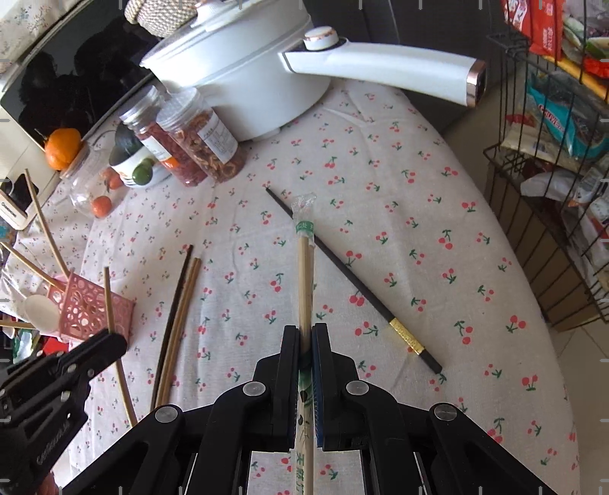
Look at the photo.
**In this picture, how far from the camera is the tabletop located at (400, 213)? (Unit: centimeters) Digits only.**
23.9

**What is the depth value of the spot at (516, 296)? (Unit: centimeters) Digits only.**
16.6

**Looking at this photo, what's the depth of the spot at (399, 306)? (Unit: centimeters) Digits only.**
20.2

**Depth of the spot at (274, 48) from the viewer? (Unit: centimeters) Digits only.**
24.7

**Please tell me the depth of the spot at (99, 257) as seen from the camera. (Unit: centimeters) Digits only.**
38.5

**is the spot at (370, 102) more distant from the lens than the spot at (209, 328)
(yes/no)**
yes

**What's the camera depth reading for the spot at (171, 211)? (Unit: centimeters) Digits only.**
36.0

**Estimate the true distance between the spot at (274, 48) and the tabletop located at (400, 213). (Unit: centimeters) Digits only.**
22.5

